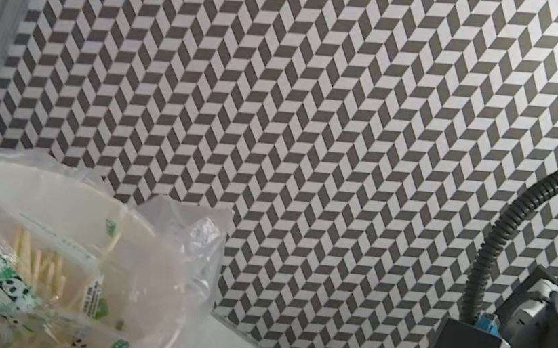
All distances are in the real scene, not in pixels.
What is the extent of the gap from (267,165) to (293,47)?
0.172 m

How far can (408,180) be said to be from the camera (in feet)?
2.222

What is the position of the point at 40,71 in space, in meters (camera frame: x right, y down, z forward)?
(-0.360, -0.145, 0.732)

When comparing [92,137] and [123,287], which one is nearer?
[123,287]

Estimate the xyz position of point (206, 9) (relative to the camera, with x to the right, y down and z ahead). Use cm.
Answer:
(-9.8, -21.8, 66.3)

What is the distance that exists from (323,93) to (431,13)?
0.181 metres

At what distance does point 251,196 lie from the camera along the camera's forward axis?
0.729 meters

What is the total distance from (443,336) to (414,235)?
537 millimetres

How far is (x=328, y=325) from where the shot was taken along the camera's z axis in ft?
2.531

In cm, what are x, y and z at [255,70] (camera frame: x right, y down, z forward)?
(-2.8, -14.1, 67.5)

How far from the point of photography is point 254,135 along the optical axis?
2.299 feet

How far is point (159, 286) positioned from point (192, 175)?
0.381 metres

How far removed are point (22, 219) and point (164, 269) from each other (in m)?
0.116

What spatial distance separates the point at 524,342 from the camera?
0.777ft

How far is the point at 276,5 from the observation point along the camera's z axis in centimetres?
64.4

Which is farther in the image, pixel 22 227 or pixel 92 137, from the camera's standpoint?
pixel 92 137

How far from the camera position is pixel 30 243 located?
1.232ft

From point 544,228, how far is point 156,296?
57.4cm

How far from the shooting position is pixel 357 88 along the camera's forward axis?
655 millimetres

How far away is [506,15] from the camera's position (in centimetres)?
59.3
